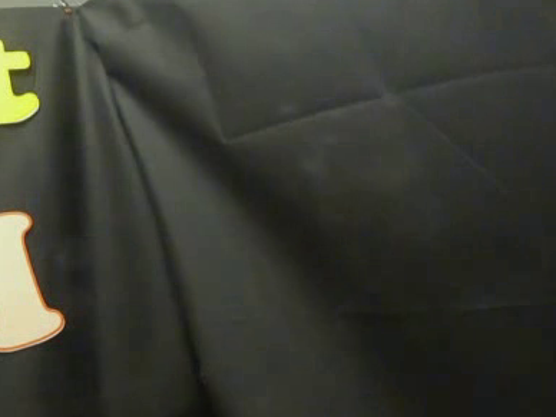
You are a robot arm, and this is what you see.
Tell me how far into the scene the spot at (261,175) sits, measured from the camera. 33.4 in
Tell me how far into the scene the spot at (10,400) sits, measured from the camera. 27.2 in
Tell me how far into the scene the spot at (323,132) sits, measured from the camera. 31.3 in
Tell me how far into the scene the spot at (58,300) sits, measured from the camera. 33.1 in
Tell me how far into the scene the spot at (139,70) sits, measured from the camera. 38.8 in
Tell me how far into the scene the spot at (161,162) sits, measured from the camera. 36.8 in
